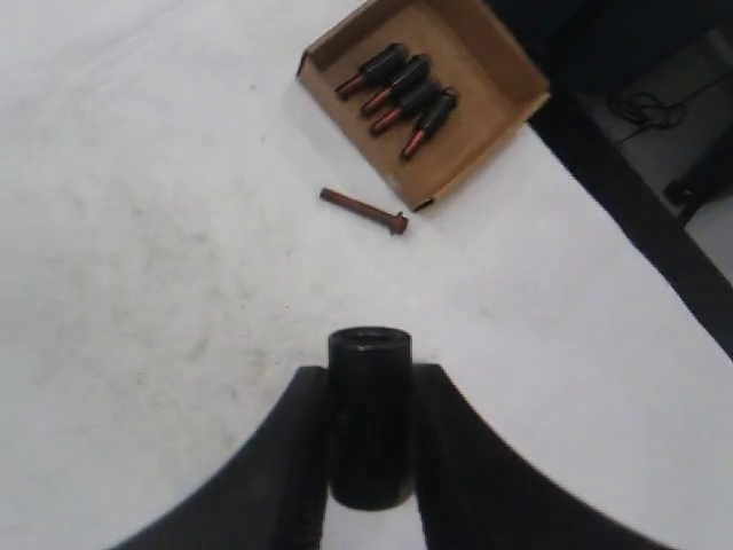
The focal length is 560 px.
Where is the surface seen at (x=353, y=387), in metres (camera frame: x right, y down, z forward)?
(-0.003, 0.027, 0.108)

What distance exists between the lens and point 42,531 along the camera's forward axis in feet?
1.170

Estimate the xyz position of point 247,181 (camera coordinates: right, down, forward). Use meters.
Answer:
(-0.094, -0.052, 0.439)

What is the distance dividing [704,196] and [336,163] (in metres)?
1.336

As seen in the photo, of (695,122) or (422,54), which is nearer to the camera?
(422,54)

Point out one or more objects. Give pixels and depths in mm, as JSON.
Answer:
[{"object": "black sleeve", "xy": [370, 424], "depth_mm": 108}]

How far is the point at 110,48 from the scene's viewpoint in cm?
42.8

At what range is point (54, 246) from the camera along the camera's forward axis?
0.390 metres

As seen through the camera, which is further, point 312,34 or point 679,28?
point 679,28

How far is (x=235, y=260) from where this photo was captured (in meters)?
0.424

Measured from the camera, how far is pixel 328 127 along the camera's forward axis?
18.41 inches

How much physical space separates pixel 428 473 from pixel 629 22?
1144 mm

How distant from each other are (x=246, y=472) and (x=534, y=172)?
48.5 centimetres

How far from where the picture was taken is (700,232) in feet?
4.404

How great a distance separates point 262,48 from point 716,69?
5.432ft

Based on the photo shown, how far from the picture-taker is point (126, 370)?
0.389 m

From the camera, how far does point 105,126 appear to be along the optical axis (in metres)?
0.416

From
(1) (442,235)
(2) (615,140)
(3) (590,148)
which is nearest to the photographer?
(1) (442,235)
